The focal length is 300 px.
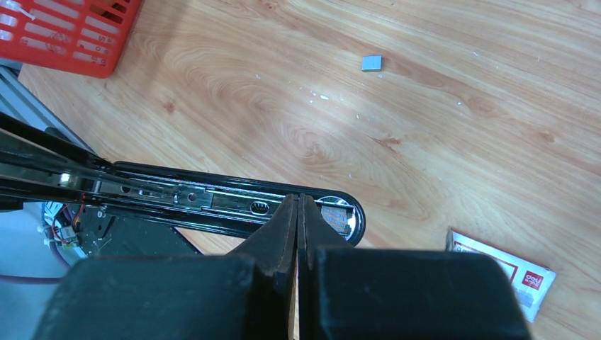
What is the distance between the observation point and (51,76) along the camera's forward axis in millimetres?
477

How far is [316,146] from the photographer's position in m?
0.29

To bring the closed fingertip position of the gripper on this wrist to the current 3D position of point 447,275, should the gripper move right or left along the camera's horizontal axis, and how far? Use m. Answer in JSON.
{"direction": "right", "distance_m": 0.022}

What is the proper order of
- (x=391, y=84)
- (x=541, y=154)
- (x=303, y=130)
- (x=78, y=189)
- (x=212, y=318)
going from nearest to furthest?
(x=212, y=318), (x=78, y=189), (x=541, y=154), (x=391, y=84), (x=303, y=130)

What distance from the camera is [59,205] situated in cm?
44.6

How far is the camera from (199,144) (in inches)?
13.71

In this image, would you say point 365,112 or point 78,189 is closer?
point 78,189

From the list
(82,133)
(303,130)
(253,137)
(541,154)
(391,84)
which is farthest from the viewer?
(82,133)

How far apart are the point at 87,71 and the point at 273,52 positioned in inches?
9.78

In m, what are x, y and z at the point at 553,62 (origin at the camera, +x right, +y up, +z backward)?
(0.186, 0.077, -0.219)

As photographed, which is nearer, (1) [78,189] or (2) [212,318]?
(2) [212,318]

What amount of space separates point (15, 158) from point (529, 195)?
0.31 metres

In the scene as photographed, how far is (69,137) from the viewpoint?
1.464ft

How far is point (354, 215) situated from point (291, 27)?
0.23 m

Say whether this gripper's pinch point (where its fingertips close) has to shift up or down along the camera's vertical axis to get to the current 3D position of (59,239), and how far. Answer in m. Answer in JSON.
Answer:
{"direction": "down", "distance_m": 0.083}

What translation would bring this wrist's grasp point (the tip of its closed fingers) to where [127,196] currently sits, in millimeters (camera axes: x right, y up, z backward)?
(-87, 2, -17)

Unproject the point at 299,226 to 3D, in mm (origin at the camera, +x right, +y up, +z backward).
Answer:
(1, -19, -102)

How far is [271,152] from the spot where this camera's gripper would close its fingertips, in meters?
0.17

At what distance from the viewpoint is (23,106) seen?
501 mm

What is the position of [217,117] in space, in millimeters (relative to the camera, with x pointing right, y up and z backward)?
(-90, 56, -340)

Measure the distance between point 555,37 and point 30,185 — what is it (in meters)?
0.34

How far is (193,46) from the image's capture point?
36.1cm

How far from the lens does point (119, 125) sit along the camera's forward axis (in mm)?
406

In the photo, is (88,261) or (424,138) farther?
(424,138)

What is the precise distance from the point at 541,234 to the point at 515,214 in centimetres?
2.1

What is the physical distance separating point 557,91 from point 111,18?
468 mm

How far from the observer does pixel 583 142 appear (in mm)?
210
